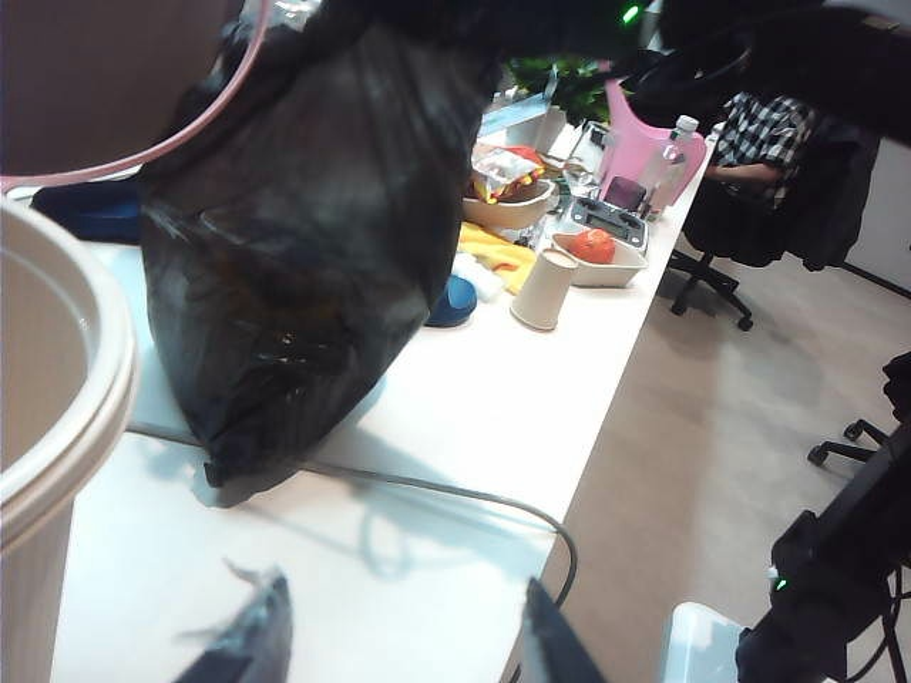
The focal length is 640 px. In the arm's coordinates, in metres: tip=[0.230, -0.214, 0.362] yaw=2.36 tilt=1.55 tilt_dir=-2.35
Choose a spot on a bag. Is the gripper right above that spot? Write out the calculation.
Bag: at (315, 255)
Where the gripper would land: below the picture
Offset right in the picture ≈ -0.077 m
Offset up in the picture ≈ 0.359 m
Picture right, in the arm's axes = (cos(yaw), sin(yaw)) = (cos(2.36), sin(2.36)) = (-0.710, 0.704)
Picture up, in the arm's axes = (-sin(yaw), cos(yaw)) = (-0.704, -0.710)
Move = offset right × picture right + offset up × picture up = -0.077 × (-0.710, 0.704) + 0.359 × (-0.704, -0.710) = (-0.198, -0.309) m
New position = tip + move = (0.230, -0.214) + (-0.198, -0.309) = (0.032, -0.523) m
Distance to move = √((-0.198)² + (-0.309)²) = 0.367 m
Lined up (within 0.02 m)? 0.367 ≥ 0.02, so no
